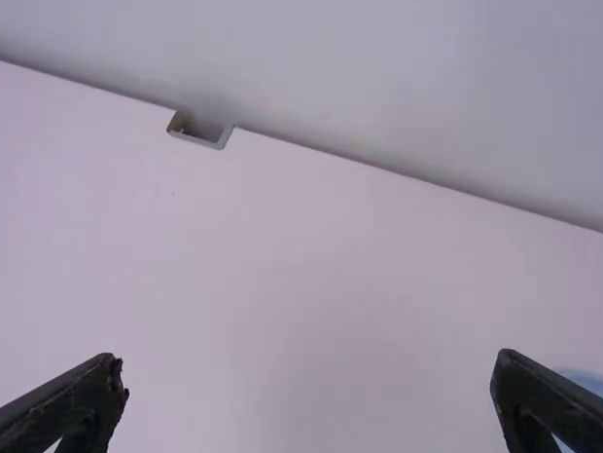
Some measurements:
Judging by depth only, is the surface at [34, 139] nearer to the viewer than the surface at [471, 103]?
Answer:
no
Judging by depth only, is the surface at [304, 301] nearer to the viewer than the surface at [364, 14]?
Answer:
no
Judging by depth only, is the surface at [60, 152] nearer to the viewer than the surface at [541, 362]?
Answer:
no
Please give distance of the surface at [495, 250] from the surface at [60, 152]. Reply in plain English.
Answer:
Straight-line distance, the surface at [495, 250] to the surface at [60, 152]: 437 mm.
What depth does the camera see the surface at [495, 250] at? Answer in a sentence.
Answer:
Along the camera's viewing axis, the surface at [495, 250] is 354 mm out.
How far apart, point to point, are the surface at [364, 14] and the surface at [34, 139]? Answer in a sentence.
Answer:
As the crow flies, the surface at [364, 14] to the surface at [34, 139] is 345 mm.
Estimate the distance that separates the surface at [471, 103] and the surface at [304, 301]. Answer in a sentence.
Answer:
The direct distance between the surface at [471, 103] and the surface at [304, 301] works out to 216 mm.
